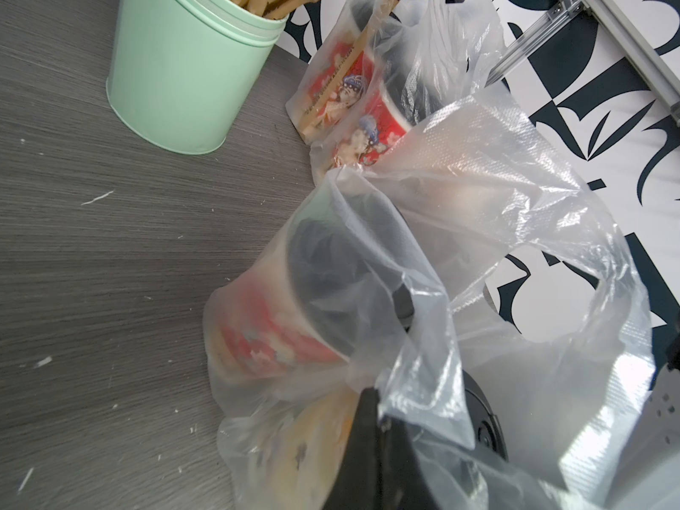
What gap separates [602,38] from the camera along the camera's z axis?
1.721 ft

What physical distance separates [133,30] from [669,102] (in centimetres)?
79.0

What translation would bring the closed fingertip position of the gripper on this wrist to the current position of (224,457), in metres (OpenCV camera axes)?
(-0.094, 0.091, 0.129)

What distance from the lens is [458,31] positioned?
265 millimetres

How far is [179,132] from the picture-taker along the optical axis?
283mm

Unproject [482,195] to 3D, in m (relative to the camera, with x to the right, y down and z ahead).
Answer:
(0.082, -0.032, 0.153)

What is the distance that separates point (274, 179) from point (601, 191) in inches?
25.64

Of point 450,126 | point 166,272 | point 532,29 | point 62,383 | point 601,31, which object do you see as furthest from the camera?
point 532,29

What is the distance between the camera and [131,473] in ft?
0.647

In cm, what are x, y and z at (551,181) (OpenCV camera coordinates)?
(11.6, -3.8, 14.3)

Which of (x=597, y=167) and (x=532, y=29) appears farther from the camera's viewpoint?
(x=532, y=29)

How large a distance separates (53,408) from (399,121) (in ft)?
1.104

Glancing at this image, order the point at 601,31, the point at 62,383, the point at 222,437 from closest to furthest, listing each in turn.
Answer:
the point at 62,383, the point at 222,437, the point at 601,31

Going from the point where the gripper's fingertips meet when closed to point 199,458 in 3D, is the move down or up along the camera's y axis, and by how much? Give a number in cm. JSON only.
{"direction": "down", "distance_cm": 8.6}

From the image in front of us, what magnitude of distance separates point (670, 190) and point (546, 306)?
0.305 meters

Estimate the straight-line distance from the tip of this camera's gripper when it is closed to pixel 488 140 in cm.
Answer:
14.1

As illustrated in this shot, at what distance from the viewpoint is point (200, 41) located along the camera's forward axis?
0.216 m

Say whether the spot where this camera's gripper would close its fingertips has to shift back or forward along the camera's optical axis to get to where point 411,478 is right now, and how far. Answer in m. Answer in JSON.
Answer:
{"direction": "back", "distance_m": 0.033}

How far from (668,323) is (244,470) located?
72.1 cm

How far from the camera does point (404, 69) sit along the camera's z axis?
27.9 cm

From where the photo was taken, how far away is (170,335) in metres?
0.237

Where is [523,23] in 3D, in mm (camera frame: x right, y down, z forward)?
(425, -504, 598)

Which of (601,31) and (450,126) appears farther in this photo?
(601,31)

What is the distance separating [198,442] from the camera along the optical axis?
8.73 inches

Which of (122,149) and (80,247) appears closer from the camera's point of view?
(80,247)

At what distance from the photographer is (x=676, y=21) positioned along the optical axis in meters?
0.439

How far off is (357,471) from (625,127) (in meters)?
0.775
